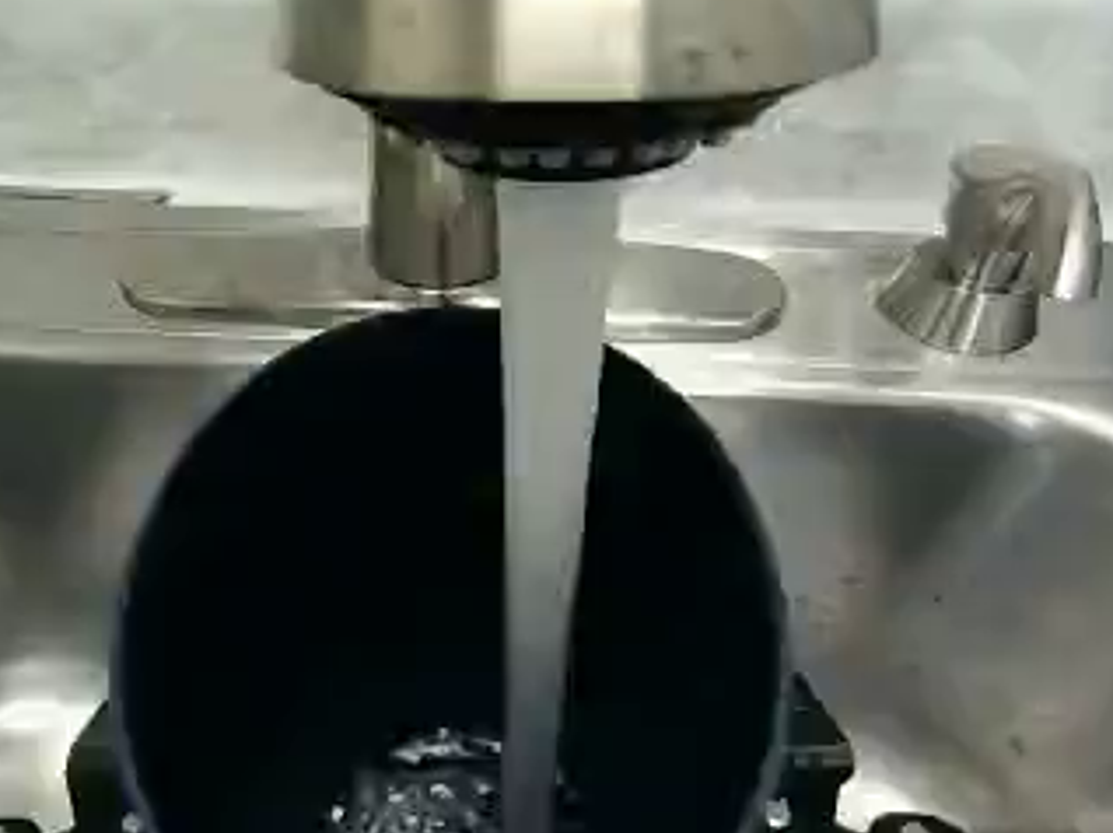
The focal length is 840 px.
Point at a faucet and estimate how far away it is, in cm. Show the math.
Location: (1020, 243)
Opposite edges: (955, 351), (1061, 162)
Size in the image = sqrt((1061 - 955)^2 + (351 - 162)^2) = 217 px
Actual size: about 6.8 cm
Distance = focal length * actual size / size in the image = 840 * 6.8 / 217 = 26.3 cm
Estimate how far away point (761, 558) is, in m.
0.113
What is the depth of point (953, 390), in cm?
28.8
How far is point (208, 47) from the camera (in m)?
0.356
